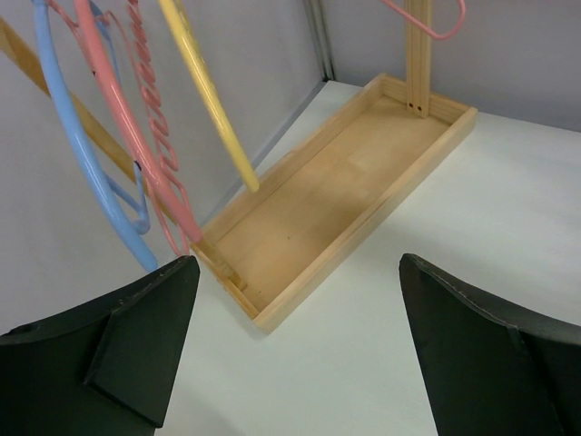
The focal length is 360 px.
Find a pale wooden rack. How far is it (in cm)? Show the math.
Pixel: (283, 236)
Opposite edges: (228, 290), (429, 87)
Apparent size = √((429 − 228)² + (290 − 87)²) = 286 px
Physical size ≈ 55.2 cm
Depth = focal length × physical size ÷ apparent size = 360 × 55.2 ÷ 286 = 69.5 cm
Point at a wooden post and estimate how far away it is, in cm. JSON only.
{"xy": [418, 43], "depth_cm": 63.7}
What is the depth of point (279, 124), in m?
0.875
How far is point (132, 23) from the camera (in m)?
0.490
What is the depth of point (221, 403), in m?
0.551
